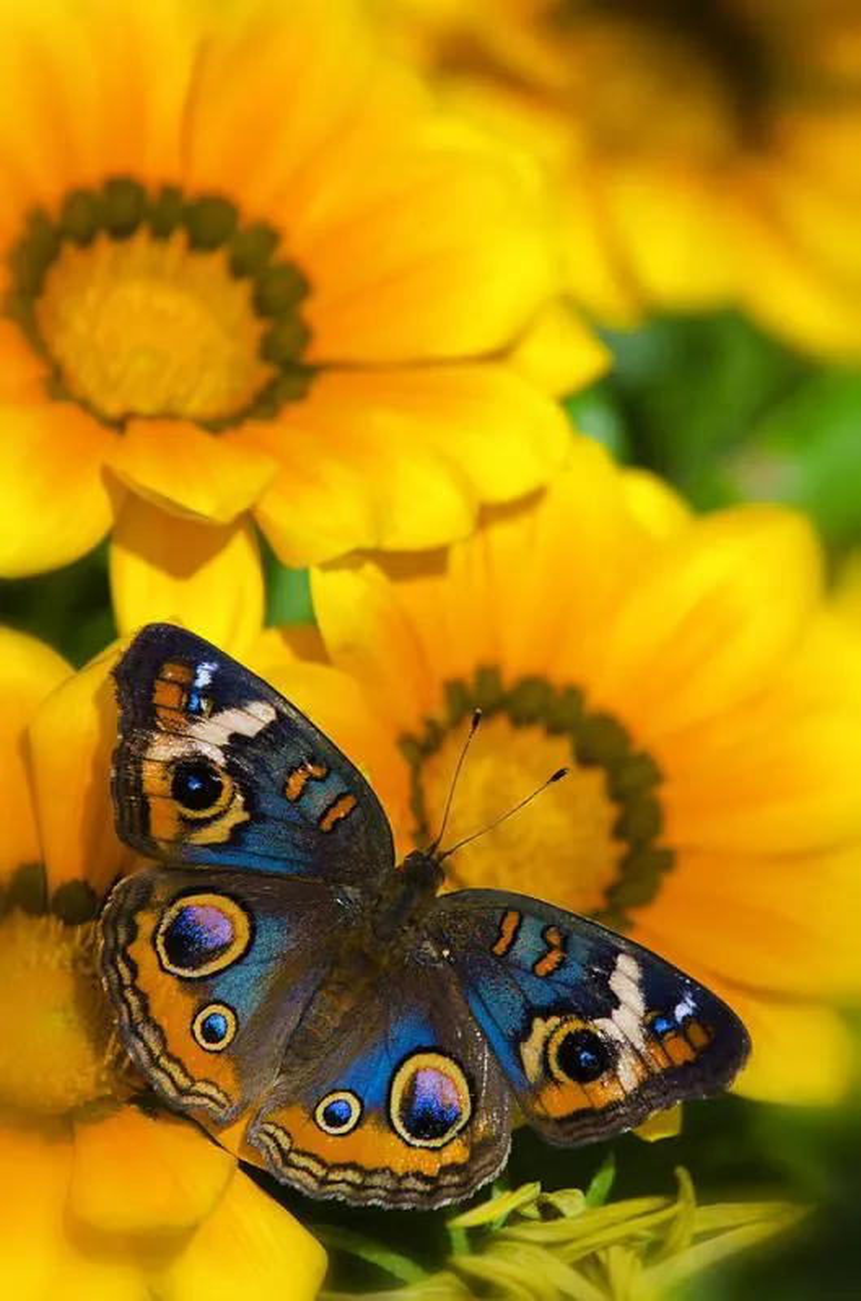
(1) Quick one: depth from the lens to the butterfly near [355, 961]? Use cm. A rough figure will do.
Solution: 21 centimetres
